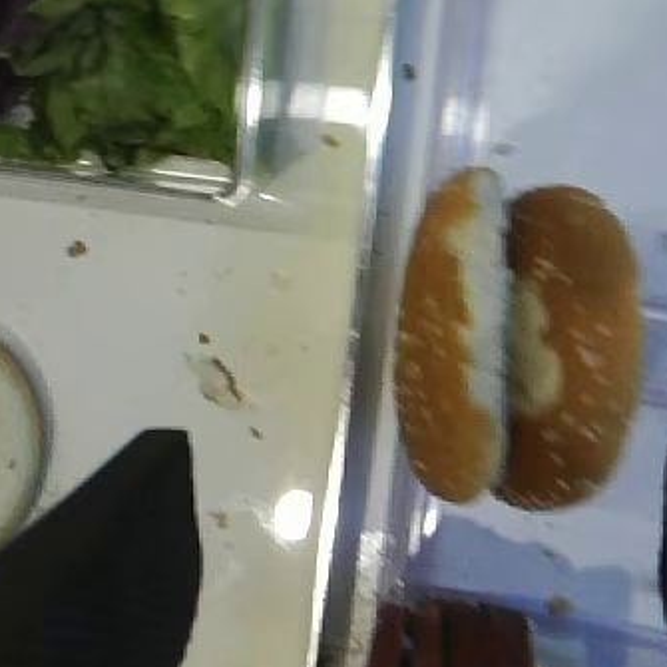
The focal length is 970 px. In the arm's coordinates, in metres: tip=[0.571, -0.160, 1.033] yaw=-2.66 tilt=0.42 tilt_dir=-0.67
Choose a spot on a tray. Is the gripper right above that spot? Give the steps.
Tray: pixel (309, 510)
Spot straight below the gripper: (516, 371)
Offset right in the image ≈ -0.077 m
Offset up in the image ≈ -0.061 m
Image right, in the arm's axes = (cos(yaw), sin(yaw)) = (cos(-2.66), sin(-2.66)) = (-0.886, -0.463)
Image up, in the arm's axes = (-sin(yaw), cos(yaw)) = (0.463, -0.886)
Move = offset right · image right + offset up · image up = -0.077 · (-0.886, -0.463) + (-0.061) · (0.463, -0.886) = (0.040, 0.090) m
New position = tip + move = (0.571, -0.160) + (0.040, 0.090) = (0.611, -0.070) m
Distance to move = √(0.040² + 0.090²) = 0.098 m
Lined up (within 0.02 m)? 0.098 ≥ 0.02, so no
